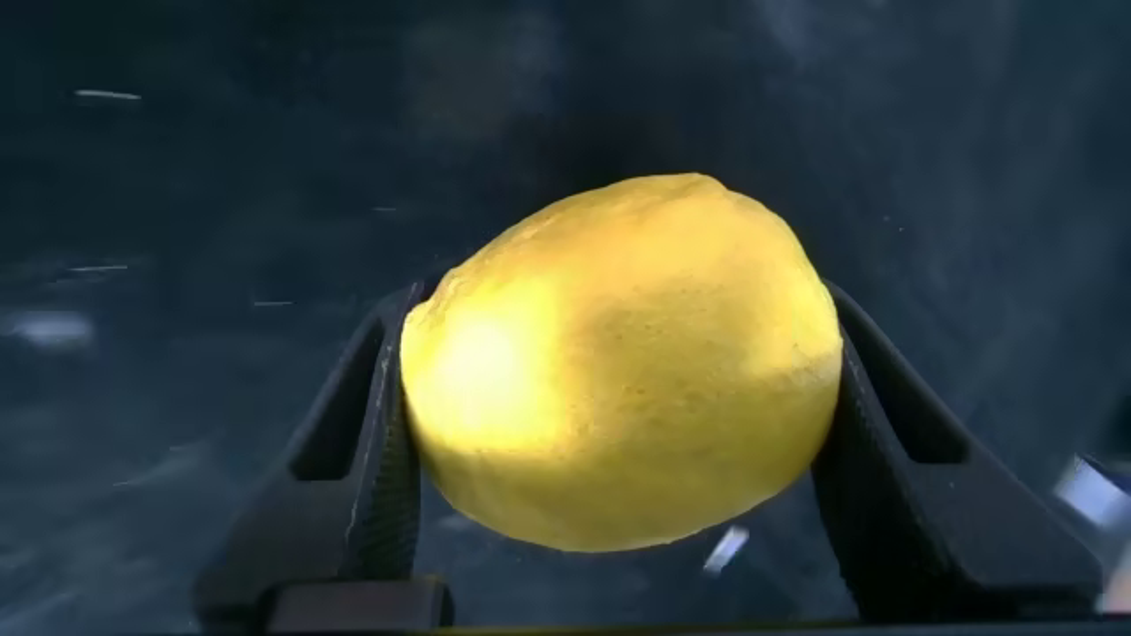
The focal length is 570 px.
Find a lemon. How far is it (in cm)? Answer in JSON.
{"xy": [622, 345], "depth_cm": 7.5}
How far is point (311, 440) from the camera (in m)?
0.08
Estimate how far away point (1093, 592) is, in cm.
6.0
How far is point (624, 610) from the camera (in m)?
0.19
